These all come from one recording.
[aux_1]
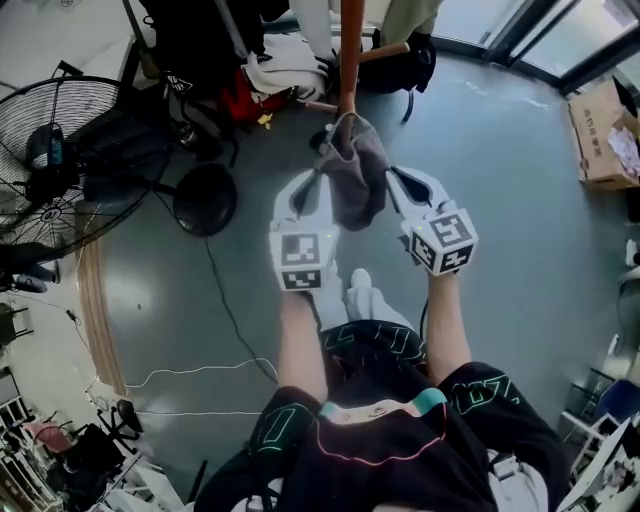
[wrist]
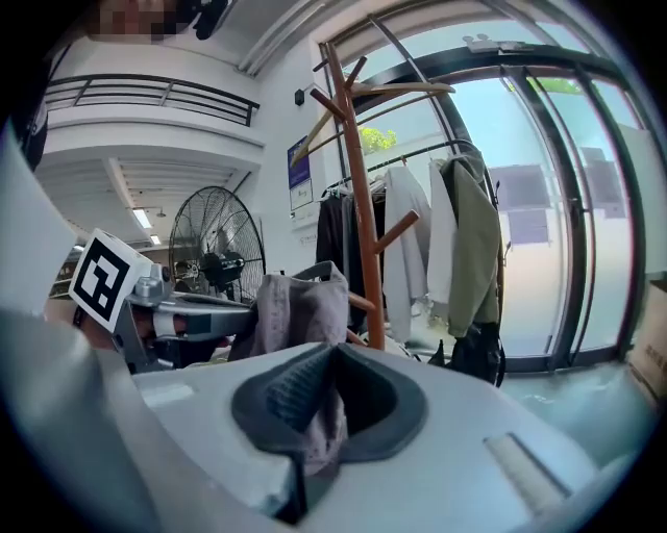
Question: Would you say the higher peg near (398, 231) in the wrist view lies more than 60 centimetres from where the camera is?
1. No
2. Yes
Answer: 1. No

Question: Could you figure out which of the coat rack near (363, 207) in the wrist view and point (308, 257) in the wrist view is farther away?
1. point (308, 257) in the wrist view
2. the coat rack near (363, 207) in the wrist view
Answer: 1. point (308, 257) in the wrist view

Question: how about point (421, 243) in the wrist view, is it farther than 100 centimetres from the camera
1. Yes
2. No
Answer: 2. No

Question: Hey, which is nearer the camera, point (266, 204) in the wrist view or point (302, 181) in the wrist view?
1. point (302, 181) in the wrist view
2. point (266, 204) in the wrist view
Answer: 1. point (302, 181) in the wrist view

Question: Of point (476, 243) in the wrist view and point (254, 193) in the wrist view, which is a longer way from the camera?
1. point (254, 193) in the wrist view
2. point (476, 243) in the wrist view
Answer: 1. point (254, 193) in the wrist view

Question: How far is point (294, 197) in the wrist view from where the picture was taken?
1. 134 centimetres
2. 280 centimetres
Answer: 1. 134 centimetres

